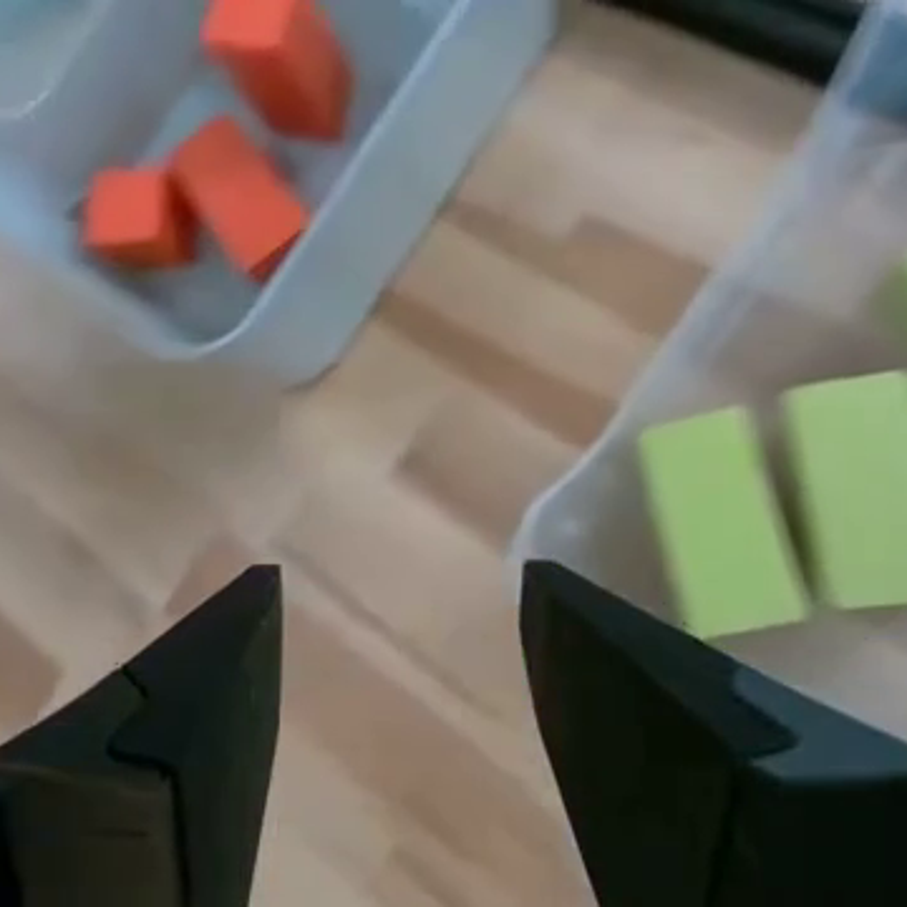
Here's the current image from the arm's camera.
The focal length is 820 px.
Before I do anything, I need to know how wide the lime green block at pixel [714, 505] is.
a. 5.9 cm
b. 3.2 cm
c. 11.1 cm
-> b
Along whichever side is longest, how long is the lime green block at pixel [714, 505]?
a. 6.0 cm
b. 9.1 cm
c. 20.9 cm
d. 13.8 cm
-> a
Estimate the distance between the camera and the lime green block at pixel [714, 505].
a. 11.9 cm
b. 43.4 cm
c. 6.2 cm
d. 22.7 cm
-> d
